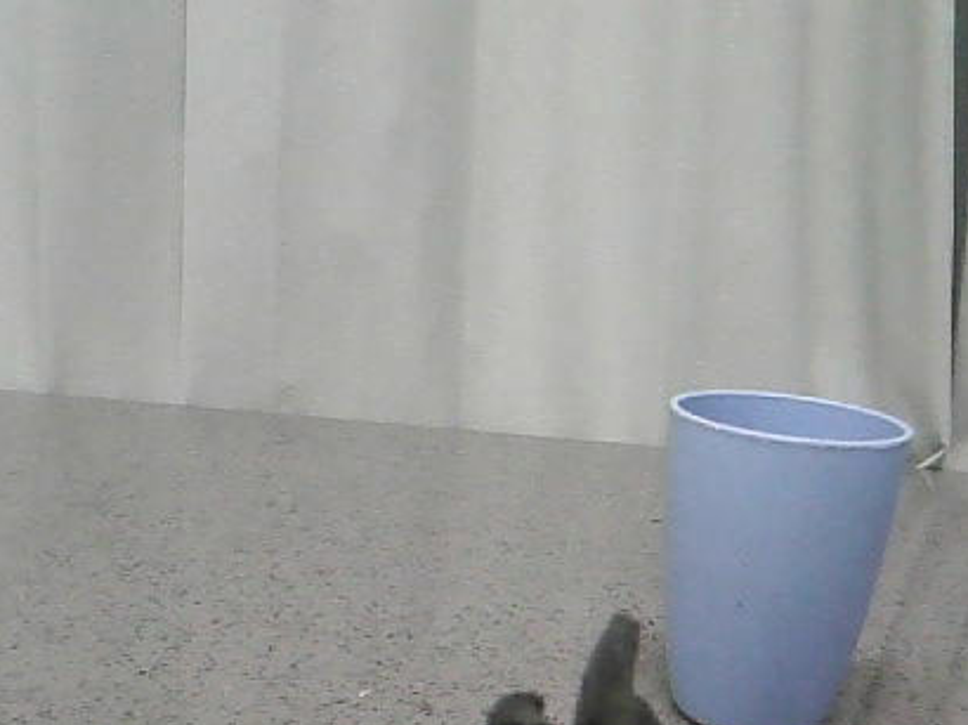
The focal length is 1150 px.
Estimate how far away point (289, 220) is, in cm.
74.2
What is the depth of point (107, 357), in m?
0.768
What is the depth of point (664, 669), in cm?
43.6
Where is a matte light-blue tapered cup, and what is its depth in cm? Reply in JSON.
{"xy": [777, 560], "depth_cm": 35.5}
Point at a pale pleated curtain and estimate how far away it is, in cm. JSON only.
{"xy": [419, 211], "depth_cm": 74.6}
